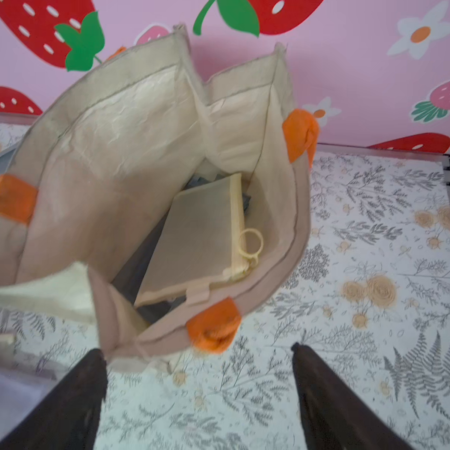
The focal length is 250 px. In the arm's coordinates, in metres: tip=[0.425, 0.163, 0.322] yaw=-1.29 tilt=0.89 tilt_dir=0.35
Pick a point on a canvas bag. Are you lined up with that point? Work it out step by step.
Canvas bag: pixel (113, 150)
Where the gripper would land if lowered straight down: (208, 355)
Offset right in the picture ≈ -0.131 m
Offset up in the picture ≈ 0.226 m
Picture right, in the arm's axes = (cos(yaw), sin(yaw)) = (cos(-1.29), sin(-1.29)) = (0.277, -0.961)
Picture up, in the arm's axes = (-sin(yaw), cos(yaw)) = (0.961, 0.277)
Move = offset right × picture right + offset up × picture up = -0.131 × (0.277, -0.961) + 0.226 × (0.961, 0.277) = (0.181, 0.188) m
New position = tip + move = (0.425, 0.163) + (0.181, 0.188) = (0.606, 0.351) m
Distance to move = √(0.181² + 0.188²) = 0.261 m
Lined up (within 0.02 m)? 0.261 ≥ 0.02, so no
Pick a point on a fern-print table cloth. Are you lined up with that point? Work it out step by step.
Fern-print table cloth: pixel (371, 300)
Where the gripper would land if lowered straight down: (208, 355)
Offset right in the picture ≈ 0.237 m
Offset up in the picture ≈ 0.064 m
Picture right, in the arm's axes = (cos(yaw), sin(yaw)) = (cos(-1.29), sin(-1.29)) = (0.277, -0.961)
Picture up, in the arm's axes = (-sin(yaw), cos(yaw)) = (0.961, 0.277)
Move = offset right × picture right + offset up × picture up = 0.237 × (0.277, -0.961) + 0.064 × (0.961, 0.277) = (0.127, -0.210) m
New position = tip + move = (0.425, 0.163) + (0.127, -0.210) = (0.552, -0.047) m
Distance to move = √(0.127² + (-0.210)²) = 0.245 m
Lined up (within 0.02 m)? 0.245 ≥ 0.02, so no
